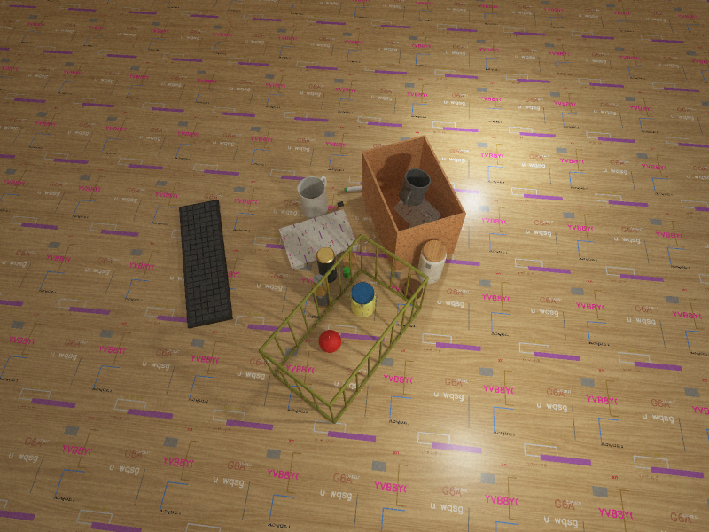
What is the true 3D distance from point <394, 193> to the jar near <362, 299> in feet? 1.5
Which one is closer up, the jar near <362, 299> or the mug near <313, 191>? jar
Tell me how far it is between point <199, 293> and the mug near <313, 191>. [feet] 1.6
